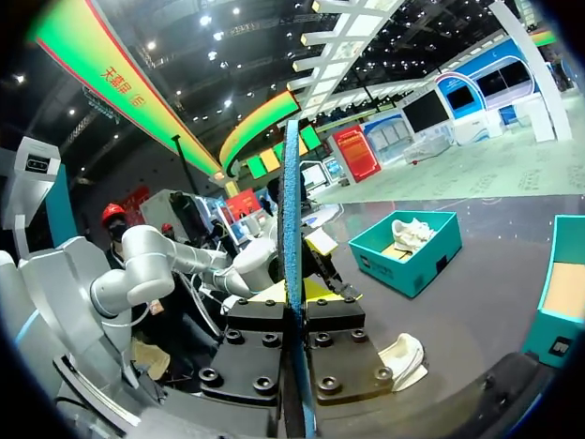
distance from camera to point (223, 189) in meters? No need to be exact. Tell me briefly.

Along the camera's viewing axis, point (223, 189) is 8.4 metres out.

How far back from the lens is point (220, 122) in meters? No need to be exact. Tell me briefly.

The distance from the camera to point (220, 122) is 7.2 metres.

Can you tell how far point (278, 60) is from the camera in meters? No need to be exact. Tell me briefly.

Point (278, 60) has a depth from the camera of 5.4 metres.

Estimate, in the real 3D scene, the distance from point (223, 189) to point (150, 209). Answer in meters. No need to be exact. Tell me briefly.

distance from point (223, 189) to point (150, 209) is roughly 4.3 metres

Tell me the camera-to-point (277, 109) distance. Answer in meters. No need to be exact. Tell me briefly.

Point (277, 109) appears at a camera distance of 7.0 metres.

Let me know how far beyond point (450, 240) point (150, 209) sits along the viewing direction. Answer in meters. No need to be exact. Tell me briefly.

Point (150, 209) sits deeper in the scene than point (450, 240), by 3.8 metres.

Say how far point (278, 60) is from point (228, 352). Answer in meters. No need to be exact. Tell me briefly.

As the crow flies, point (278, 60) to point (228, 352) is 7.7 metres.

